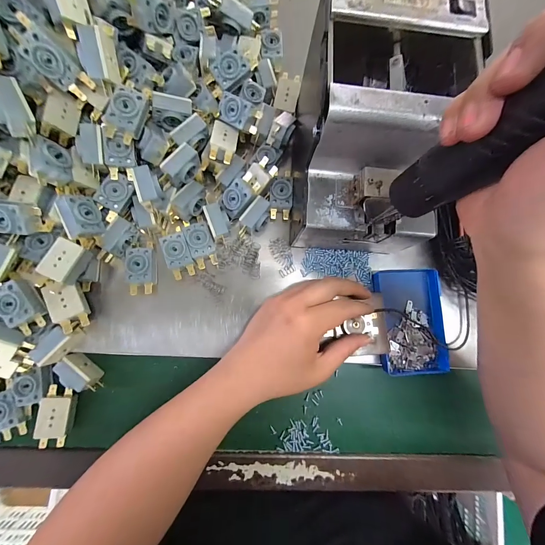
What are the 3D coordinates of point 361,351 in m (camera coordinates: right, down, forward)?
(0.091, 0.081, 0.268)

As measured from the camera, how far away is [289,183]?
0.969 ft

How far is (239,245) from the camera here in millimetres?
293

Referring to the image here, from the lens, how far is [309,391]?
0.30m

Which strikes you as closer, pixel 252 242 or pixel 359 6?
pixel 359 6

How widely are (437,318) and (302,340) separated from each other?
18.3 cm

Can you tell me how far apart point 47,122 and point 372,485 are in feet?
1.62

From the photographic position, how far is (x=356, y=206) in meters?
0.23

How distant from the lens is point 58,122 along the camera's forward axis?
9.47 inches

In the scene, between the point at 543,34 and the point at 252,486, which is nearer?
the point at 543,34

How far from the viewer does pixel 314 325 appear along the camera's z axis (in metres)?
0.22

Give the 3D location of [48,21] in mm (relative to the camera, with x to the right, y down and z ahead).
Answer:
(-191, -214, 223)

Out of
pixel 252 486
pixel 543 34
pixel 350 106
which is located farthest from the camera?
pixel 252 486

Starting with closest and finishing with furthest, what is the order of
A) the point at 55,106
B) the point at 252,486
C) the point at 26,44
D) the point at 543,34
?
1. the point at 543,34
2. the point at 26,44
3. the point at 55,106
4. the point at 252,486

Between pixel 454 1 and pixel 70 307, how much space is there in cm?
40.8

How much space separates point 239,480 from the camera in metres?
0.28

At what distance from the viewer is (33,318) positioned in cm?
23.9

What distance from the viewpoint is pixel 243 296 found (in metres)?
0.29

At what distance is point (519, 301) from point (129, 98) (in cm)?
33.1

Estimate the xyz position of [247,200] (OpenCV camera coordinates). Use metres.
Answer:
(-0.026, -0.077, 0.277)

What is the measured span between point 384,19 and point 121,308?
34.5cm

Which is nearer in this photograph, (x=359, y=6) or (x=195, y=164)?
(x=359, y=6)

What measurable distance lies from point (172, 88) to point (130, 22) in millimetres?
60
